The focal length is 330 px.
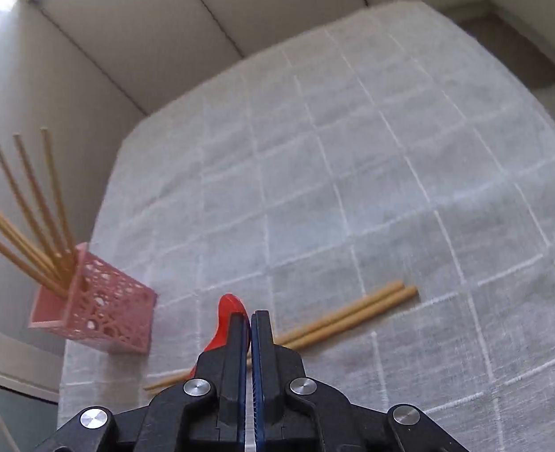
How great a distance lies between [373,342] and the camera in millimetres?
199

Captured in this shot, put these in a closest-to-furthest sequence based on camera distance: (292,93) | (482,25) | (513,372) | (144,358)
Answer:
(513,372), (144,358), (292,93), (482,25)

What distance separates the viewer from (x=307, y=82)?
1.243ft

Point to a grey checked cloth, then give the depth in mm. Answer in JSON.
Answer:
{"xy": [380, 155], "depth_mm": 275}

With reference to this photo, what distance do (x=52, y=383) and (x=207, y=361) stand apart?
0.502 m

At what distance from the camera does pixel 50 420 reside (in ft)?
1.207

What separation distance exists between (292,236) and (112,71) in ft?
2.968

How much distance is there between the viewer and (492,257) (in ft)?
0.612

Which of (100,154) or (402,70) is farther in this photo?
(100,154)

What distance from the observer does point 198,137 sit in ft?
1.407

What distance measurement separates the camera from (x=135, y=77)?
0.873m

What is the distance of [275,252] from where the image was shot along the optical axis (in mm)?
273

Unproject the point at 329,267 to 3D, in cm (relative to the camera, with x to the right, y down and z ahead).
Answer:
(3.9, 3.0, 24.3)

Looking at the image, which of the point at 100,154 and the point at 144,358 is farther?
the point at 100,154

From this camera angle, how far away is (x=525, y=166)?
20.1 cm

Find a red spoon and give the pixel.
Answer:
(227, 315)

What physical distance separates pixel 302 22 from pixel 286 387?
914 millimetres

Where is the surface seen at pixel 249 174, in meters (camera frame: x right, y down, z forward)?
(-0.029, -0.054, 0.341)

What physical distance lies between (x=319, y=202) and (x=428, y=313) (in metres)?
0.132
